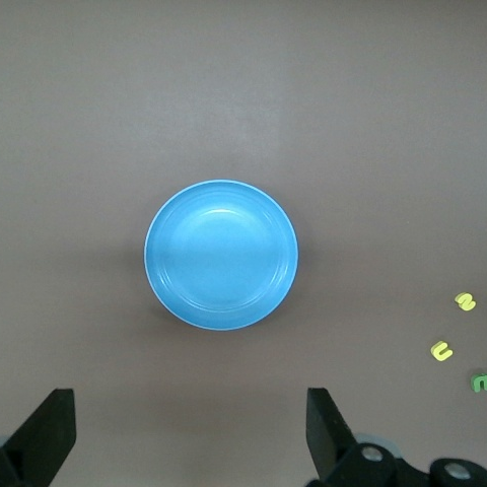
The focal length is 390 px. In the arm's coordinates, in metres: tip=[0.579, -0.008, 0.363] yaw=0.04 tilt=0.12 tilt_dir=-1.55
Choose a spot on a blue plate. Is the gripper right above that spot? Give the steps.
Blue plate: at (221, 242)
Where the gripper would land: (209, 238)
Offset right in the image ≈ 0.016 m
Offset up in the image ≈ -0.007 m
Image right, in the arm's axes = (cos(yaw), sin(yaw)) = (cos(0.04), sin(0.04)) = (0.999, 0.040)
Image up, in the arm's axes = (-sin(yaw), cos(yaw)) = (-0.040, 0.999)
Move = offset right × image right + offset up × image up = 0.016 × (0.999, 0.040) + (-0.007) × (-0.040, 0.999) = (0.016, -0.006) m
Target = tip + move = (0.579, -0.008) + (0.016, -0.006) = (0.595, -0.014) m
Length of the move = √(0.016² + (-0.006)²) = 0.017 m
Lined up (within 0.02 m)? 0.017 < 0.02, so yes
